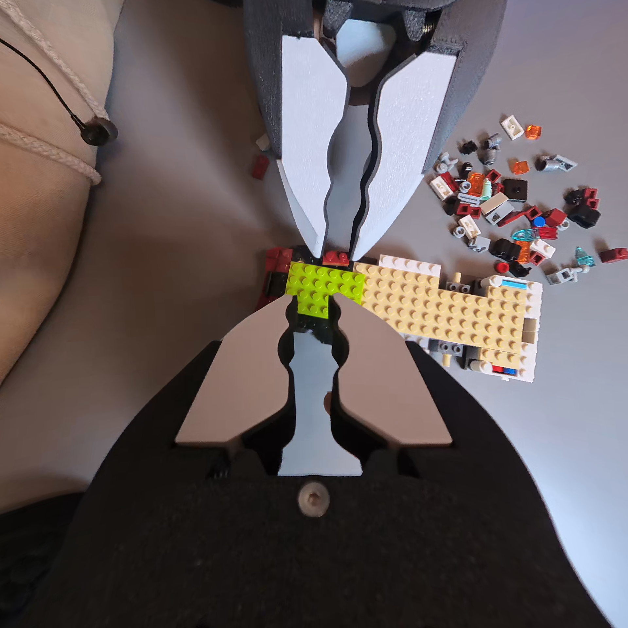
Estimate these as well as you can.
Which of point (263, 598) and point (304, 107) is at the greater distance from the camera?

point (304, 107)

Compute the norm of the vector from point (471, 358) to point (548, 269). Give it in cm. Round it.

about 9 centimeters

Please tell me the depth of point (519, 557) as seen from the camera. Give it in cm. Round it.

about 4 centimeters

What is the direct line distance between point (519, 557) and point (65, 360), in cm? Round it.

about 25 centimeters

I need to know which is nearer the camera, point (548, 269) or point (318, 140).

point (318, 140)

